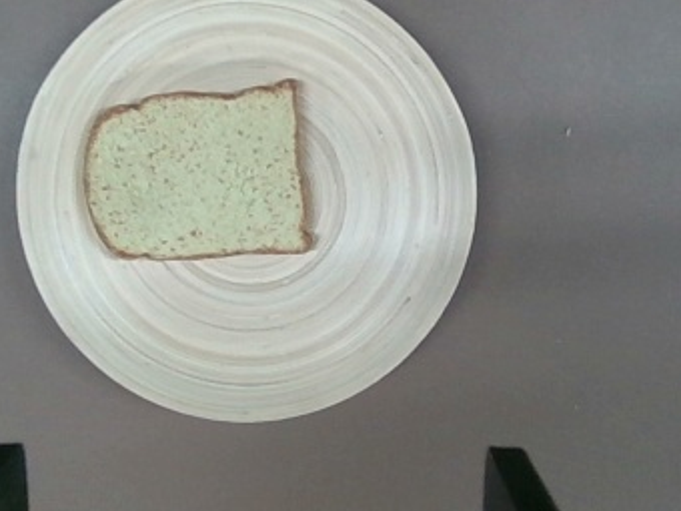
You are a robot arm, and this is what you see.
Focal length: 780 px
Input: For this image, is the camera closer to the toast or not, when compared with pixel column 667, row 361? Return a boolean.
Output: true
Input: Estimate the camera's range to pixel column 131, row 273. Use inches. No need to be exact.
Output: I'd say 21 inches.
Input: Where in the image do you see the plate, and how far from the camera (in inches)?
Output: column 399, row 231, 21 inches
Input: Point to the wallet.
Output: I'd need a view that shows the wallet, and this one doesn't.
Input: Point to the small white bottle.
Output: I can't see the small white bottle here.
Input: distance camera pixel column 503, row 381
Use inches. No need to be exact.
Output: 23 inches from the camera.
